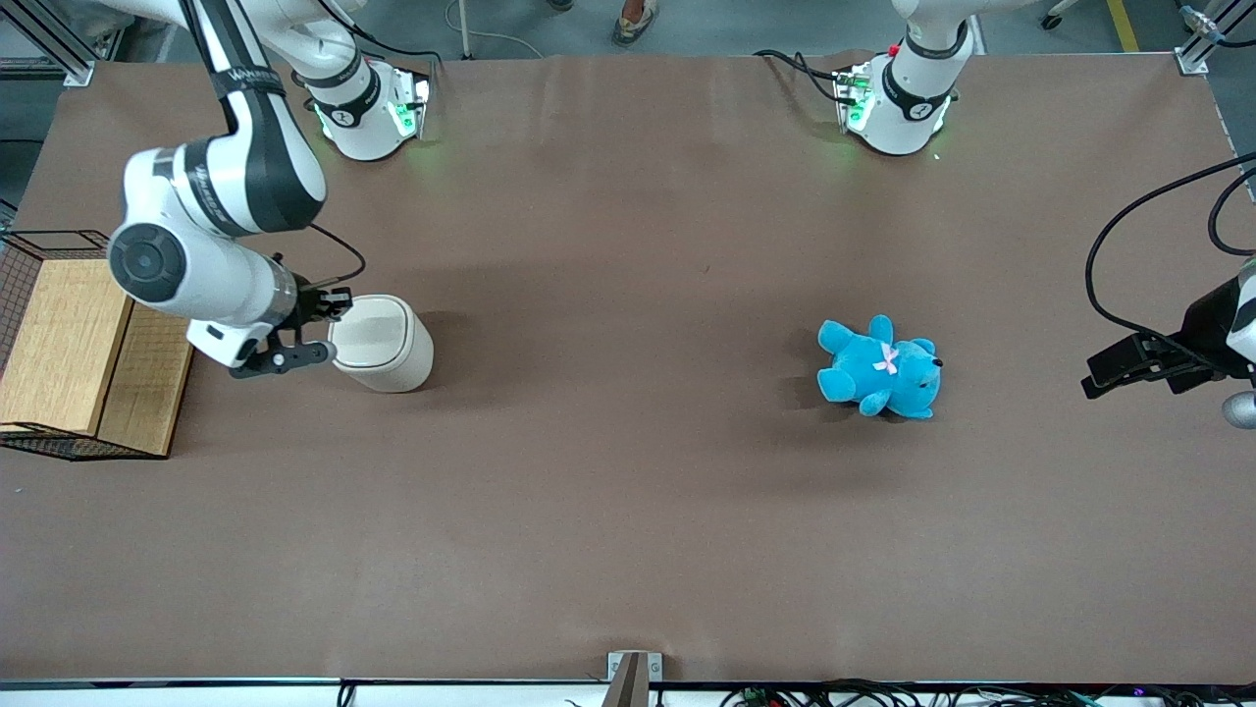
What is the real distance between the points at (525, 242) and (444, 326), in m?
0.22
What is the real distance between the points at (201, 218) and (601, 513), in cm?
68.0
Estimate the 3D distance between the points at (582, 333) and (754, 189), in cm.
44.3
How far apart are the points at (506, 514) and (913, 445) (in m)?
0.68
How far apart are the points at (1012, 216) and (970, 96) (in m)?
0.29
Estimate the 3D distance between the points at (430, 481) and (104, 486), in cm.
53.8
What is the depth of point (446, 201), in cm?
125.9
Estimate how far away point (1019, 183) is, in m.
1.25
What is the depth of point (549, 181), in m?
1.27
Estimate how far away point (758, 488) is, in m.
1.05
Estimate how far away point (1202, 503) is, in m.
1.03
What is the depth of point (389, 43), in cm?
246.3
